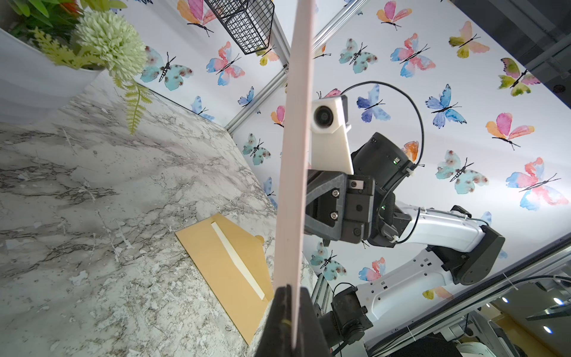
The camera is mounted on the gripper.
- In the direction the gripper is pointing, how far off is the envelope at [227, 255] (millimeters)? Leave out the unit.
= 247
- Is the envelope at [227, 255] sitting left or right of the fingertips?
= left
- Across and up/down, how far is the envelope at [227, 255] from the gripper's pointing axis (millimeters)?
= left: 128; down: 231
